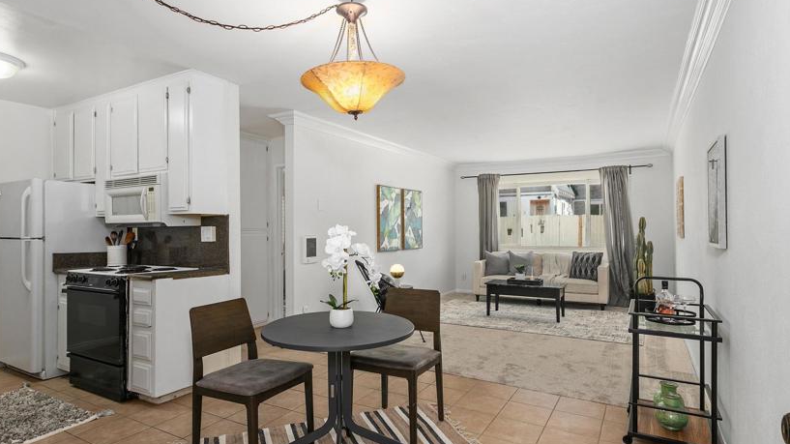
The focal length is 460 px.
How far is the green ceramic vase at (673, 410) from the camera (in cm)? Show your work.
Endpoints: (663, 381), (674, 432)
Physical span ≈ 29.2 cm
Span in pixels = √((674 − 663)² + (432 − 381)²) = 52 px
Distance = focal length × physical span ÷ span in pixels = 460 × 29.2 ÷ 52 = 258.3 cm
